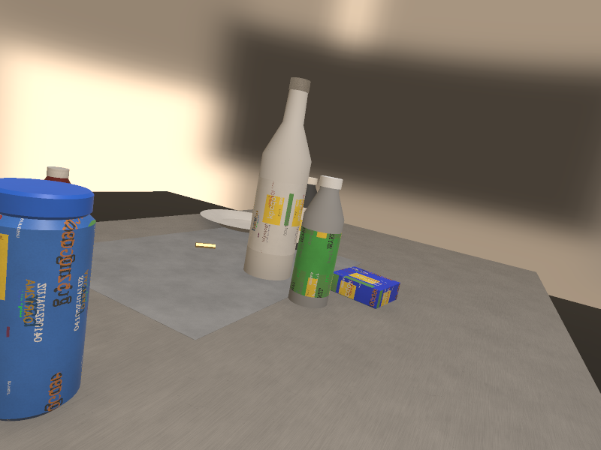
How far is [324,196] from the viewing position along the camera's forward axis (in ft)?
1.674

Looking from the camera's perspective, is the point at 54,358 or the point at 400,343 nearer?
the point at 54,358

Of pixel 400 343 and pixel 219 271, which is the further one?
pixel 219 271

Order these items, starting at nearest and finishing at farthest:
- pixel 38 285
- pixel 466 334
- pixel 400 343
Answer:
pixel 38 285 → pixel 400 343 → pixel 466 334

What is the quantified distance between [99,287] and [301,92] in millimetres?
375

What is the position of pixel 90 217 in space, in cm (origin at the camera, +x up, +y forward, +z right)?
(0.5, 26.0, -13.8)

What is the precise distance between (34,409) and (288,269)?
403 mm

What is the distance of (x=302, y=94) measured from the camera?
580 mm

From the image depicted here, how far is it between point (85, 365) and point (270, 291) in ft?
0.897

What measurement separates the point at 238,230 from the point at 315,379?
1.874ft

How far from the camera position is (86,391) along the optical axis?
0.945 feet

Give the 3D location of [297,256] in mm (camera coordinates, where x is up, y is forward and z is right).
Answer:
(-42, 527, -3)

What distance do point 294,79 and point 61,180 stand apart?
0.390 meters

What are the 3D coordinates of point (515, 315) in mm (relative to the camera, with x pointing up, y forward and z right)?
(-150, 659, 357)

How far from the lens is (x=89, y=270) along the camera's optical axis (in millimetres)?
264

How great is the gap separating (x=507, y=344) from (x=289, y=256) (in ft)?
1.060

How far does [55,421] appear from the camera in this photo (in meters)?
0.255

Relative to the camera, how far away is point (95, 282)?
47.8cm

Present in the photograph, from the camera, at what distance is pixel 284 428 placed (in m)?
0.287

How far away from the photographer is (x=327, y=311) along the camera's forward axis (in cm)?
52.3

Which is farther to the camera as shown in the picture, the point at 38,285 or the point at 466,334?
the point at 466,334

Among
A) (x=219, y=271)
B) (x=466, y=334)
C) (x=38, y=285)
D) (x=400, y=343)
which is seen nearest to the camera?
(x=38, y=285)

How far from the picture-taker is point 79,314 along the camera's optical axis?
259 millimetres
